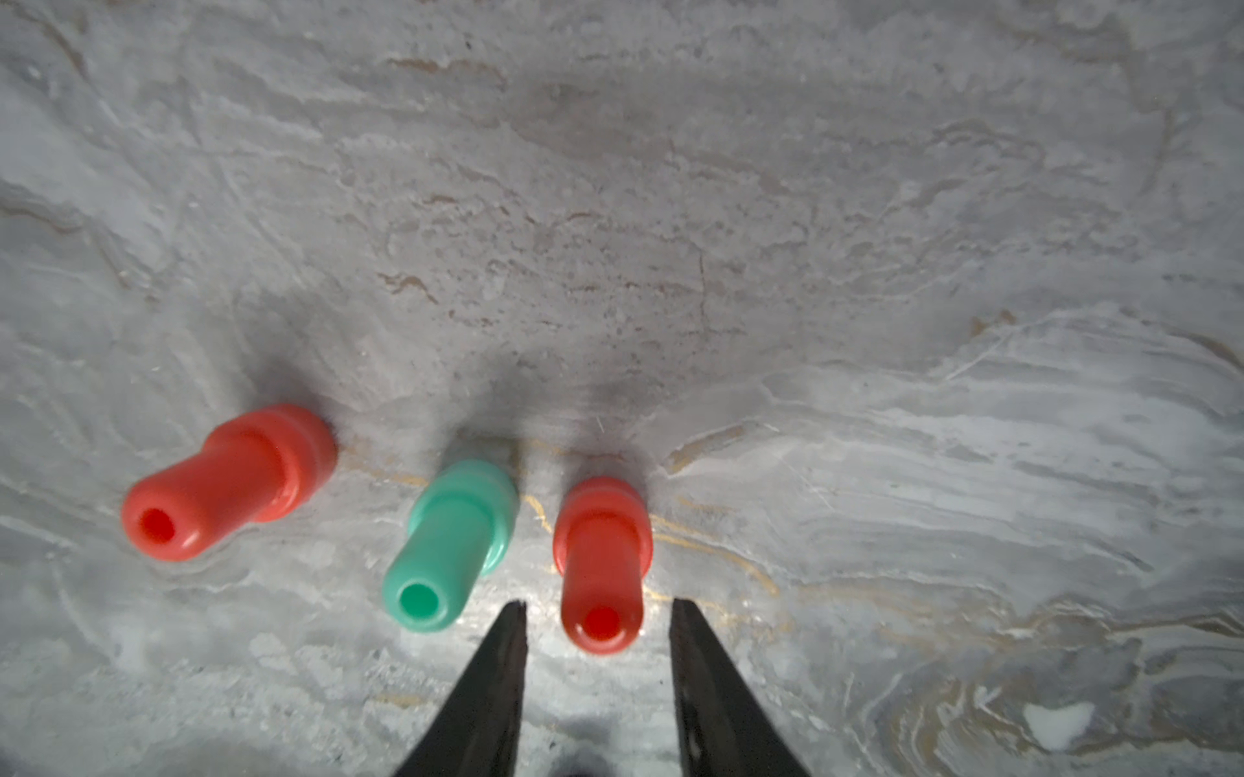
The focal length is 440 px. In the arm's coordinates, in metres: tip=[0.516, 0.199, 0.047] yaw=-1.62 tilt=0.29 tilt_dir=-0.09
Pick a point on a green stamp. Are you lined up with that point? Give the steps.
Green stamp: pixel (457, 538)
Going straight down, the gripper lands at: (606, 628)
Offset right in the image ≈ -0.033 m
Offset up in the image ≈ 0.017 m
Image right, in the arm's axes = (cos(yaw), sin(yaw)) = (cos(-1.62), sin(-1.62)) = (-0.049, -0.999)
Image up, in the arm's axes = (-sin(yaw), cos(yaw)) = (0.999, -0.049)
Move = offset right * image right + offset up * image up = -0.033 * (-0.049, -0.999) + 0.017 * (0.999, -0.049) = (0.019, 0.032) m
Goal = tip + move = (0.516, 0.199) + (0.019, 0.032) = (0.535, 0.231) m
Length of the move = sqrt(0.019^2 + 0.032^2) = 0.037 m
Lined up (within 0.02 m)? 0.037 >= 0.02, so no
